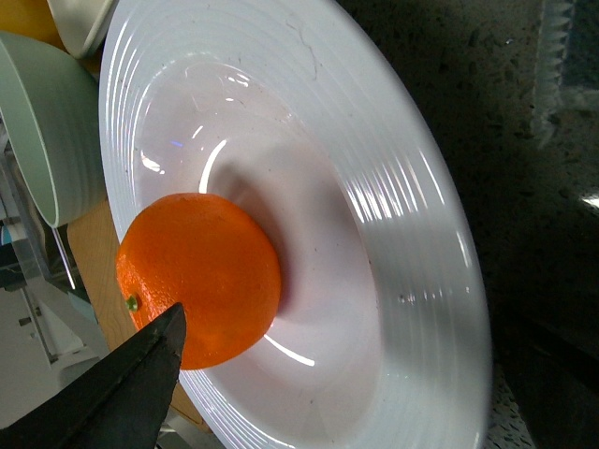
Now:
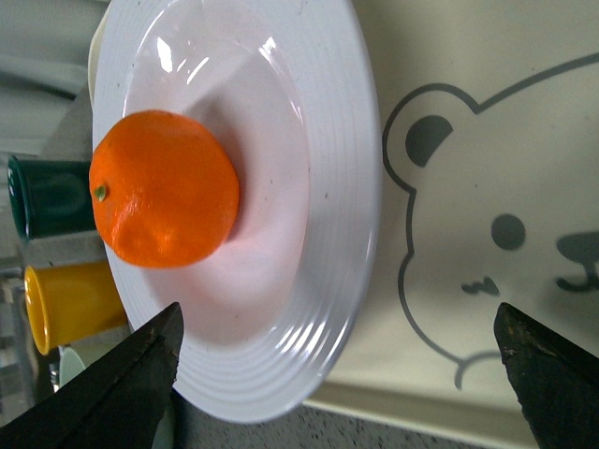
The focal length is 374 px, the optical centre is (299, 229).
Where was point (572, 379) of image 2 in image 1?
on the gripper
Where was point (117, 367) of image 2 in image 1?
on the gripper
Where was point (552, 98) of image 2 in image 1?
out of view
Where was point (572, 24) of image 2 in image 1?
out of view
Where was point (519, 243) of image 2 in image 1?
out of view
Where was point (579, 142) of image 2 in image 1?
out of view
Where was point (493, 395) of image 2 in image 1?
out of view
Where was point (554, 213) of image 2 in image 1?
out of view
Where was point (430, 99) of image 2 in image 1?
out of view
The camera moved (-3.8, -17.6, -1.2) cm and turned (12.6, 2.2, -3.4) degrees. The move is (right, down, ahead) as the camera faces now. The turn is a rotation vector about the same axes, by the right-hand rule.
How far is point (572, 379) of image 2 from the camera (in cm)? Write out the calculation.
Match in image 1: it moves with the camera, so can't triangulate
Estimated depth ~ 7.6 cm
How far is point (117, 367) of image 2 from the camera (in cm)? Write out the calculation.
Match in image 1: it moves with the camera, so can't triangulate
Estimated depth ~ 7.4 cm
